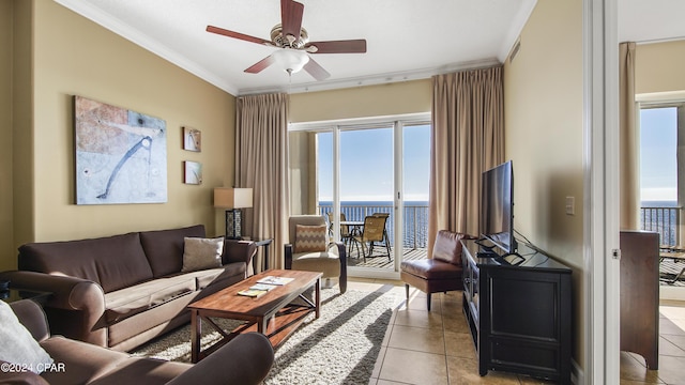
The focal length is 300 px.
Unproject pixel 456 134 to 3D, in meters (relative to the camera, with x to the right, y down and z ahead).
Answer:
(1.49, -0.76, 3.91)

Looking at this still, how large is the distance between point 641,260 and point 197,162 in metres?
4.57

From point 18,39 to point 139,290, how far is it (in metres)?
2.27

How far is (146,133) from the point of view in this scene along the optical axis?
130 inches

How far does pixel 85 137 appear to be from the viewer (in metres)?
2.71

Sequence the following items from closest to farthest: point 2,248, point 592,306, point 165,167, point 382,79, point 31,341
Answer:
point 31,341 → point 592,306 → point 2,248 → point 165,167 → point 382,79

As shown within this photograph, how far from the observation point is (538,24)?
2.49m

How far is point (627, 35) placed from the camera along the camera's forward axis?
115 inches

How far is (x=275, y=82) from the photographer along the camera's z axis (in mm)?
4516

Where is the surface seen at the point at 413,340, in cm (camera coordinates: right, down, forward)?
(59, 124, 251)

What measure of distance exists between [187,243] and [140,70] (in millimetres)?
1954

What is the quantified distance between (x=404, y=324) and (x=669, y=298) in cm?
310

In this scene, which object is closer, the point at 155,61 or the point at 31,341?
the point at 31,341

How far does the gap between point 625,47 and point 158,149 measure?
502cm

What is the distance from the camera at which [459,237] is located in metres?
3.26

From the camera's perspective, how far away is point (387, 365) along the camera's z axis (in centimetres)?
215

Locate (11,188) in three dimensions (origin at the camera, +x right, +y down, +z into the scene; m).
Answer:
(-2.72, -0.03, 2.46)

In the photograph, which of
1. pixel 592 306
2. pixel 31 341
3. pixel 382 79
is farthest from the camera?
pixel 382 79

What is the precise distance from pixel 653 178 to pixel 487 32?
255 centimetres

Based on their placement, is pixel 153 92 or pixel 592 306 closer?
pixel 592 306

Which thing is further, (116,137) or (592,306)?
(116,137)

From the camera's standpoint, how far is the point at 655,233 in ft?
6.71

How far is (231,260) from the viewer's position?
3.56 meters
